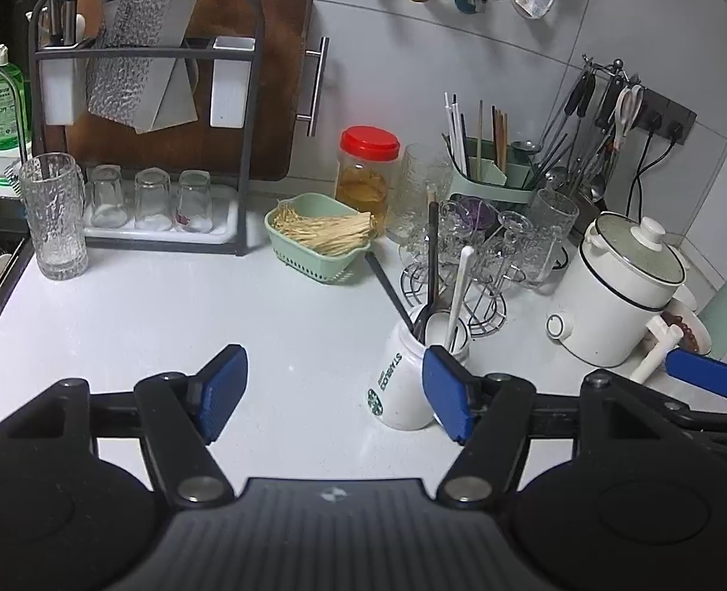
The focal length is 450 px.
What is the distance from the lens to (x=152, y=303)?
0.54 m

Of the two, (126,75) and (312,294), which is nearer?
(126,75)

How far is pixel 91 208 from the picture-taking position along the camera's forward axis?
59.5 centimetres

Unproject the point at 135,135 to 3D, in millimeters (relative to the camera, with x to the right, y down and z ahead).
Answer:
(-337, -232, 582)

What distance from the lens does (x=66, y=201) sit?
472 millimetres

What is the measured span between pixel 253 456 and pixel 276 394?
0.277 ft

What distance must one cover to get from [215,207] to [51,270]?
287mm

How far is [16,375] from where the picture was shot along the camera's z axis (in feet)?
1.31

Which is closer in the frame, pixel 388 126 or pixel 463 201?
pixel 463 201

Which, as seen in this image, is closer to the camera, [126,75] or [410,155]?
[126,75]

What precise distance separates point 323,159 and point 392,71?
7.59 inches

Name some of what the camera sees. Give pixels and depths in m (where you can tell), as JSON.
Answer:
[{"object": "tall glass", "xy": [53, 213]}, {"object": "red-lidded jar", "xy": [368, 171], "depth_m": 0.676}, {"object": "mug", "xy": [401, 384], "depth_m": 0.452}, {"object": "knife rack", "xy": [144, 111], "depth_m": 0.488}, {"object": "green basket", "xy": [322, 238], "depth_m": 0.631}]

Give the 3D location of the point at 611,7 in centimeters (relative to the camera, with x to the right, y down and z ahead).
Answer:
(46.7, -50.7, 61.4)

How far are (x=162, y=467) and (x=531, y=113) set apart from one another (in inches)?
33.27

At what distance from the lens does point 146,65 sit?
1.461ft

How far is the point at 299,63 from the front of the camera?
1.948 ft

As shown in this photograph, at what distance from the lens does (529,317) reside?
2.298 feet

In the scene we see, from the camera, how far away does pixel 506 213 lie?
0.65m
